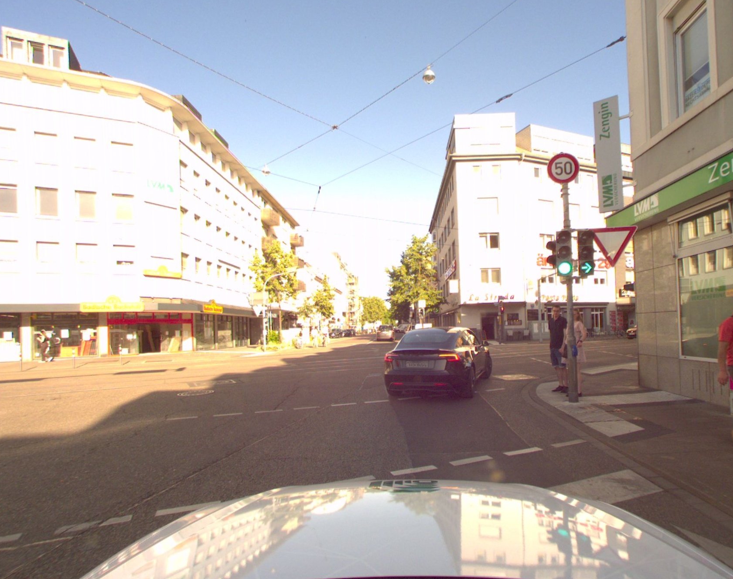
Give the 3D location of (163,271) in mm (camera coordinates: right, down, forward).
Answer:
(-12595, -1000, 27501)

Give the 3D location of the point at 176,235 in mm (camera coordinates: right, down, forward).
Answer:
(-12175, -3363, 28658)

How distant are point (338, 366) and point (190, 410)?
7.90m

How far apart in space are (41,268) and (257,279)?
14.5 m

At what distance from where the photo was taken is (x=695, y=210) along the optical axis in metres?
6.75

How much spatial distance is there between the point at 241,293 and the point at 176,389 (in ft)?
96.5

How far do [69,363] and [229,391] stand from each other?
1812cm

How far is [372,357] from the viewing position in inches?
745

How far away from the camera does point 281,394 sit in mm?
9241

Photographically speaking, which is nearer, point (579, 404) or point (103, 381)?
point (579, 404)

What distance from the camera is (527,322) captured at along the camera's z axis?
1410 inches

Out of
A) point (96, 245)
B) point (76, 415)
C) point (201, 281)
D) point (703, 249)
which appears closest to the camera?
point (703, 249)

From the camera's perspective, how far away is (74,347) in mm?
25239

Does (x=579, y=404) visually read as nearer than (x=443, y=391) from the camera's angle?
Yes

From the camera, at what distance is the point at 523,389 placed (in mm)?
8928

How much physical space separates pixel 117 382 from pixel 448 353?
1009 cm

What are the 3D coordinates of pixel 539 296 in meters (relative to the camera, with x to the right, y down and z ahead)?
(13.67, 0.60, 32.24)

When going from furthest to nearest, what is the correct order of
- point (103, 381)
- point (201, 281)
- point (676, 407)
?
point (201, 281), point (103, 381), point (676, 407)

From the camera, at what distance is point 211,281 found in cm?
3349

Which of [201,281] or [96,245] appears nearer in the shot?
[96,245]

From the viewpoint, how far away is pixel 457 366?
7818mm

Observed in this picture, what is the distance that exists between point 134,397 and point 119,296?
1938 centimetres

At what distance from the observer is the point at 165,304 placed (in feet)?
83.8
